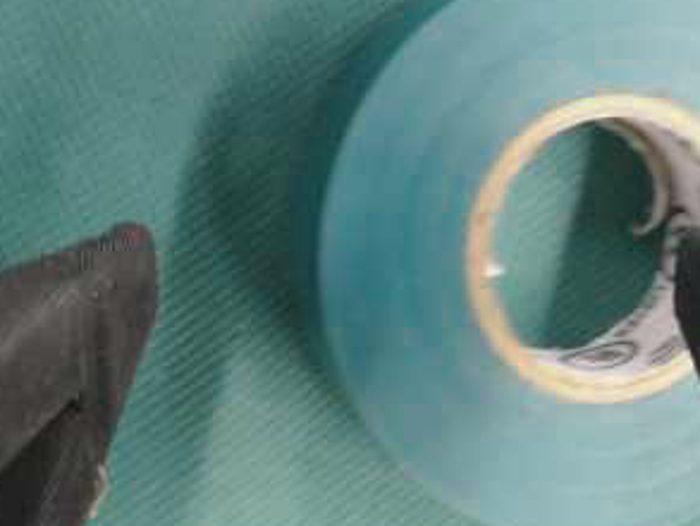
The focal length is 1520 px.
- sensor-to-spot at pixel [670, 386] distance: 18.2 centimetres
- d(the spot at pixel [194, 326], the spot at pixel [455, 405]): 3.3 centimetres
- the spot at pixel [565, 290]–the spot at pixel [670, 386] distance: 2.1 centimetres
